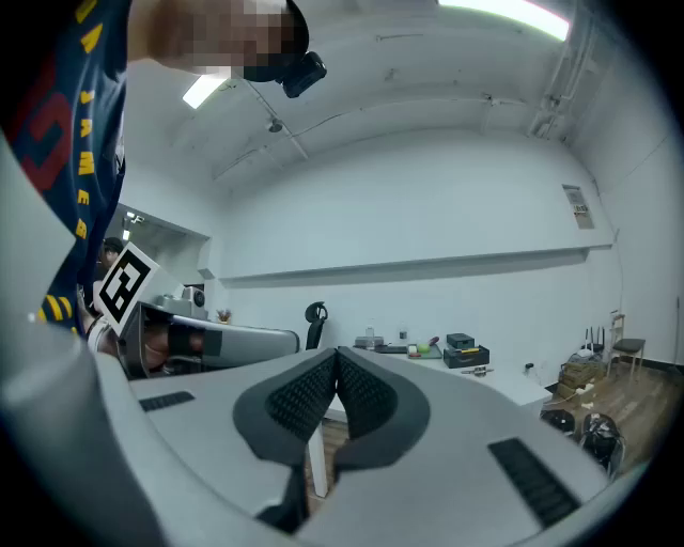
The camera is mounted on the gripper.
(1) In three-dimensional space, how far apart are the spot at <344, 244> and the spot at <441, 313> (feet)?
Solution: roughly 3.5 ft
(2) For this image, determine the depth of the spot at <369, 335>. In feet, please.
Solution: roughly 3.5 ft
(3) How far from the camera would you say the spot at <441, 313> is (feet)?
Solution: roughly 4.0 ft
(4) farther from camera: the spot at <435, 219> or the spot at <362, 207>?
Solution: the spot at <362, 207>
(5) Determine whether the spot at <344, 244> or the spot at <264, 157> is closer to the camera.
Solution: the spot at <344, 244>
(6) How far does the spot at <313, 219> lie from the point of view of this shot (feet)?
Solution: roughly 5.5 ft
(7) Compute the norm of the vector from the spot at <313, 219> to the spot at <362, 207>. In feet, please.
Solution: roughly 1.8 ft
